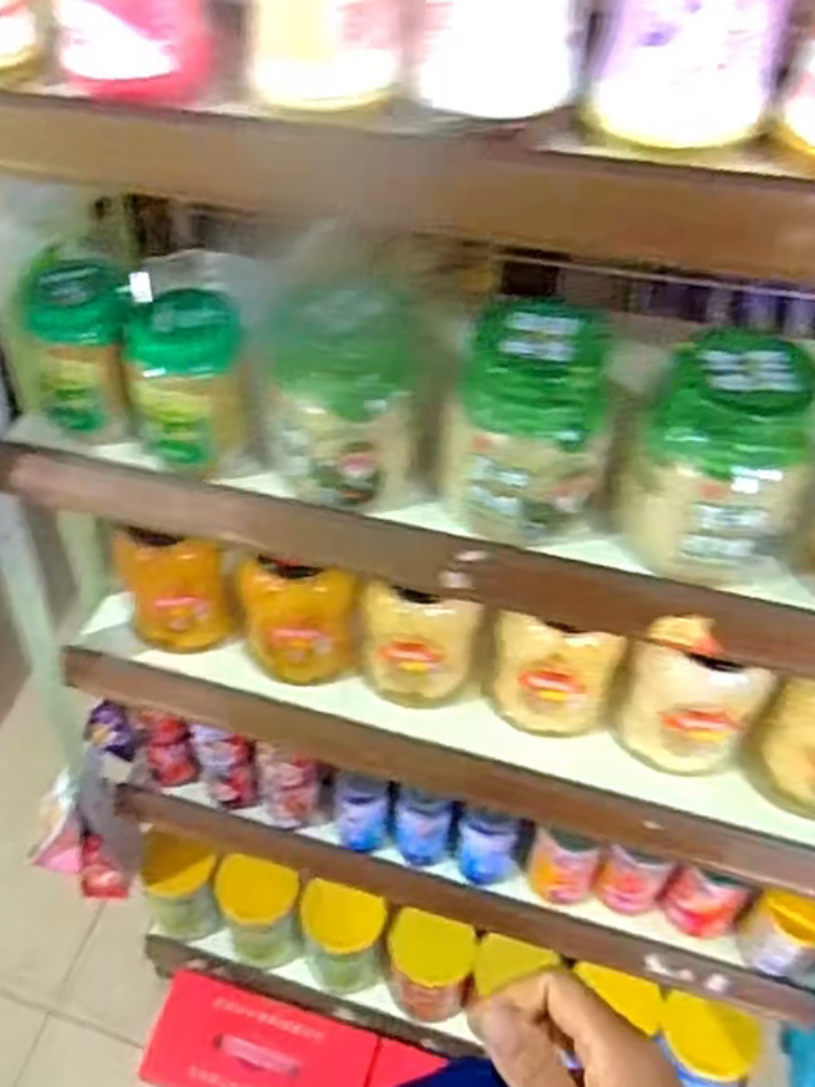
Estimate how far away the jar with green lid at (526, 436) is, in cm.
62.4
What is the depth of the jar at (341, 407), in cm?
66.5
